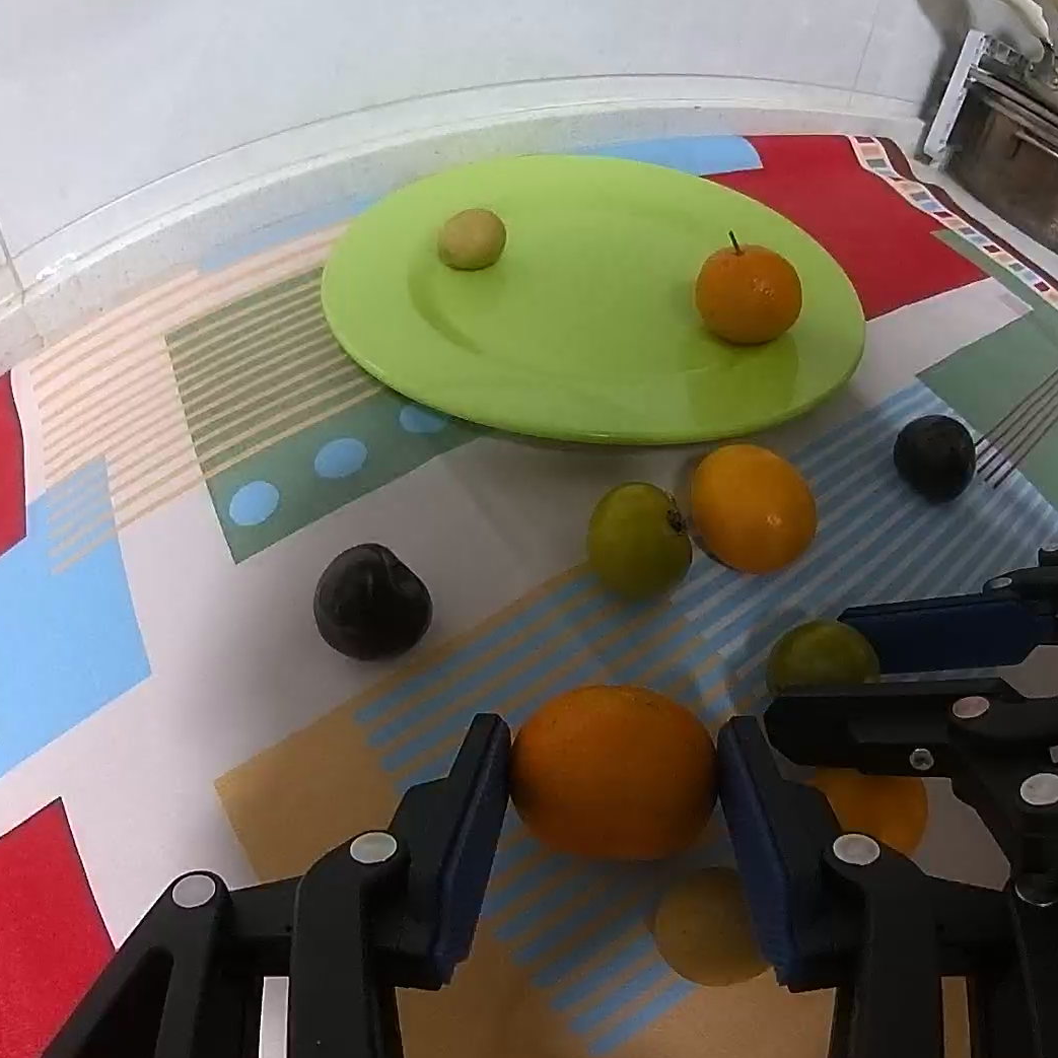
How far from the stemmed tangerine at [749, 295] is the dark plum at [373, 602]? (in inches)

About 6.3 inches, straight-line.

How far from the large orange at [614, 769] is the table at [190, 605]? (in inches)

About 5.1 inches, straight-line.

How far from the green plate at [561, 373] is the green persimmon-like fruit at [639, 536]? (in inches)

About 3.2 inches, straight-line.

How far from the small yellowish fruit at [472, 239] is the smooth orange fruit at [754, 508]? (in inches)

About 6.4 inches, straight-line.

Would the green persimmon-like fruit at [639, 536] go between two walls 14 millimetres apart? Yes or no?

no

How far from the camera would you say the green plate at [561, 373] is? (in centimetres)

The green plate at [561, 373] sits about 20.1 centimetres away.

